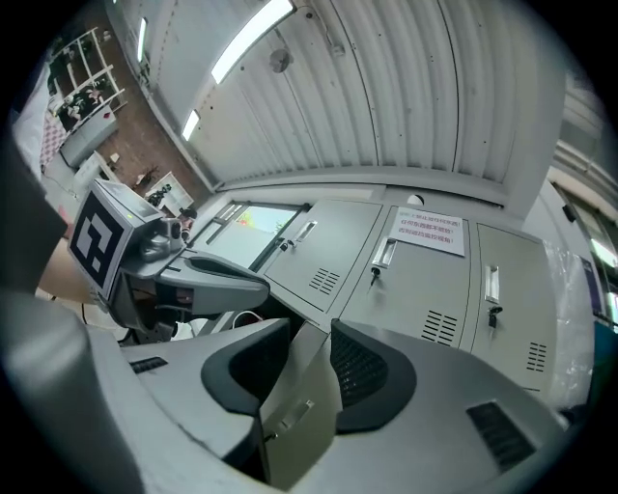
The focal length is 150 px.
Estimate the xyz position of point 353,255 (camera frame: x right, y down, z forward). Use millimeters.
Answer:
(126, 23, 393)

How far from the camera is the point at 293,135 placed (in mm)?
1520

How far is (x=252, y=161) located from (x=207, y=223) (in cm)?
199.1

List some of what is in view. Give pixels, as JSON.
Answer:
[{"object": "door", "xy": [298, 405]}]

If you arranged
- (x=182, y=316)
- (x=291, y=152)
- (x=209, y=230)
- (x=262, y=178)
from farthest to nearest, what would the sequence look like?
(x=209, y=230) → (x=262, y=178) → (x=291, y=152) → (x=182, y=316)

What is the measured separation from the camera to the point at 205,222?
10.326 feet

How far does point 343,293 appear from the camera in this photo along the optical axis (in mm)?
334

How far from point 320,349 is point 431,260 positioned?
0.33 metres

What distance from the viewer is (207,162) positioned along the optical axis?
10.590ft

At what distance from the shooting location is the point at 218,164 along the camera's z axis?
9.896 ft

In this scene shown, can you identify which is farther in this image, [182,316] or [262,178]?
[262,178]

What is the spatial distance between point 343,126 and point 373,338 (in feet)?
5.47

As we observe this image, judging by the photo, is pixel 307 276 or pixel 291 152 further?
pixel 291 152

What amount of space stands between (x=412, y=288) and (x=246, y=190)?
3117 millimetres

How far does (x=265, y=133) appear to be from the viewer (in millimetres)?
1684

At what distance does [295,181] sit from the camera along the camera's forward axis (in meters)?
1.89

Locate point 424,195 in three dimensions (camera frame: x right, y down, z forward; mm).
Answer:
(977, -435, 1003)

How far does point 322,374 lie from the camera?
23.5 cm
